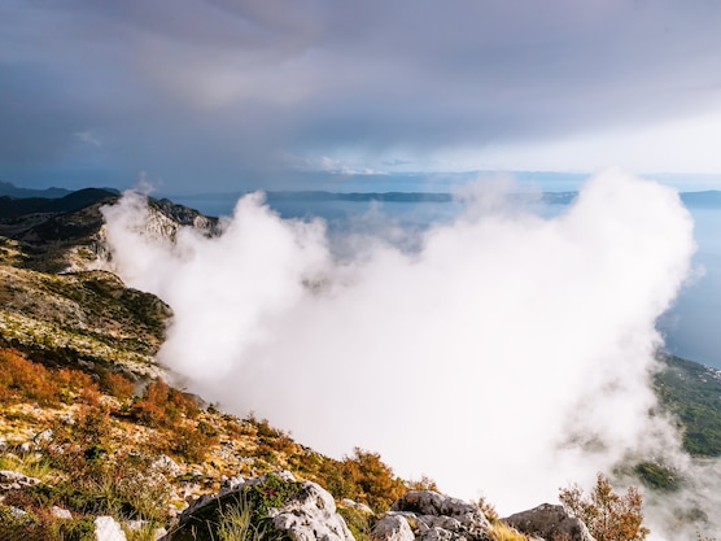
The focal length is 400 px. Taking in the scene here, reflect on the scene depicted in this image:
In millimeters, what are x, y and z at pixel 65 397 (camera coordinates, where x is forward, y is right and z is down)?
(24685, -18062, 7788)

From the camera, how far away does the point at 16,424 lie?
18.4m

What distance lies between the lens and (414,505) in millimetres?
16438

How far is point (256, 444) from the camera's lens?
28782 millimetres

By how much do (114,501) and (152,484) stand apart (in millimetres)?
3295

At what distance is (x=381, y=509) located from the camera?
2061 cm

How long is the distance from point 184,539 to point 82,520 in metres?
2.09

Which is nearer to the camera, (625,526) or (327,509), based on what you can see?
(327,509)

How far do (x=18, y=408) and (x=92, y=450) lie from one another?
8.26 metres

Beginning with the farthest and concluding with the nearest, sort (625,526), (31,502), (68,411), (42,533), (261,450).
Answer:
(261,450) > (68,411) > (625,526) > (31,502) > (42,533)

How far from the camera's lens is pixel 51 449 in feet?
49.8

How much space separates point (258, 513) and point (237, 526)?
538 mm

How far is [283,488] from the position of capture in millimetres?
10063

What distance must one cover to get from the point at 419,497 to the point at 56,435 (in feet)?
50.2

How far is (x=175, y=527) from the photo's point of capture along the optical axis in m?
9.26

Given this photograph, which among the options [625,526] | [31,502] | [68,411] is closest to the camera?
[31,502]

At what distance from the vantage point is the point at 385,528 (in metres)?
12.2

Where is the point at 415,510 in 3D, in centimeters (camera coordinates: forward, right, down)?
(1623, 224, 977)

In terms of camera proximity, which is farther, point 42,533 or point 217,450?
point 217,450

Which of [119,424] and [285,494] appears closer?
[285,494]

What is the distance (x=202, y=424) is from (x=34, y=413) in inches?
422

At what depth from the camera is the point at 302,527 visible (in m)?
8.48

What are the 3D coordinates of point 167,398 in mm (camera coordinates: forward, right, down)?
(33298, -15958, 10648)
